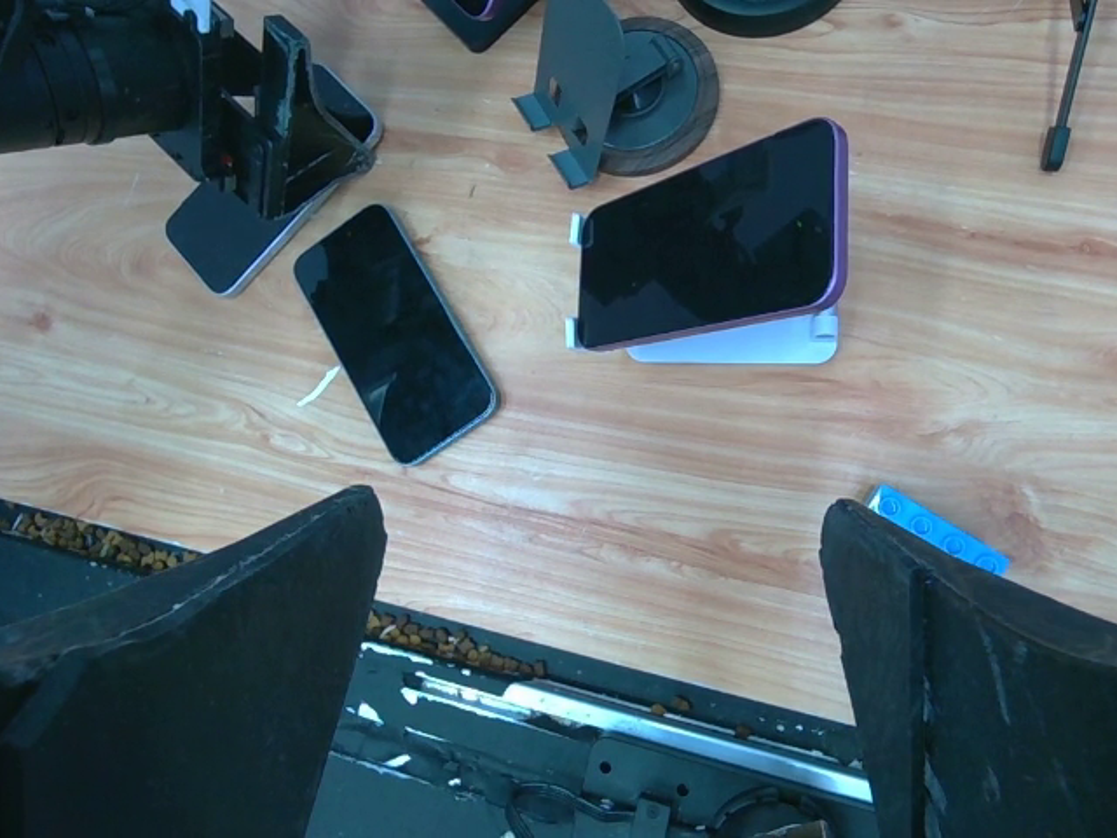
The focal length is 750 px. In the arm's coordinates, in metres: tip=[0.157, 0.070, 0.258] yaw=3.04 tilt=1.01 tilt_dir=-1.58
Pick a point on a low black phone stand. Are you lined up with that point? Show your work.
Low black phone stand: pixel (653, 130)
Spot straight below the gripper: (695, 508)
Offset right in the picture ~ -0.017 m
Offset up in the picture ~ 0.204 m
Picture right, in the arm's axes = (cos(yaw), sin(yaw)) = (cos(3.04), sin(3.04)) = (-0.995, 0.101)
Picture up, in the arm's axes = (-sin(yaw), cos(yaw)) = (-0.101, -0.995)
Move = offset right * picture right + offset up * picture up = -0.017 * (-0.995, 0.101) + 0.204 * (-0.101, -0.995) = (-0.004, -0.205) m
Target = tip + move = (0.157, 0.070) + (-0.004, -0.205) = (0.153, -0.135) m
Distance to move = sqrt((-0.004)**2 + (-0.205)**2) = 0.205 m
Lined up (within 0.02 m)? 0.205 >= 0.02, so no
